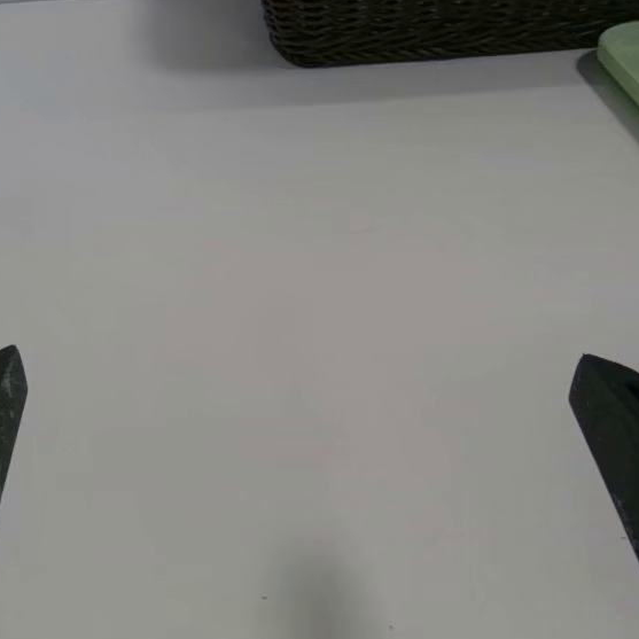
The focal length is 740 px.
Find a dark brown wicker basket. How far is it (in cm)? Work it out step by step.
Pixel: (339, 18)
Endpoints: (266, 21), (626, 21)
Apparent size = 626 - 266 = 360 px
Actual size ≈ 20.6 cm
Depth = focal length * actual size / apparent size = 740 * 20.6 / 360 = 42.3 cm
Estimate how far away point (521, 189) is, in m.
0.325
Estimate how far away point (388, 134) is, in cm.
36.9
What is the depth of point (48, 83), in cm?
44.4
